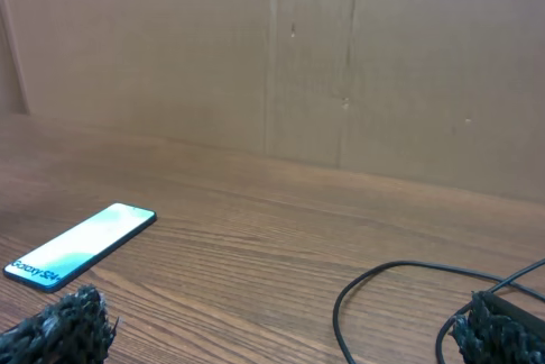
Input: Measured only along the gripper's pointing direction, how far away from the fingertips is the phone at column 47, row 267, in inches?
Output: It's 9.3 in.
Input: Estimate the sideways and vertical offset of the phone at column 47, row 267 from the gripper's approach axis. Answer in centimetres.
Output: The gripper should go 26.5 cm left and 18.0 cm down.
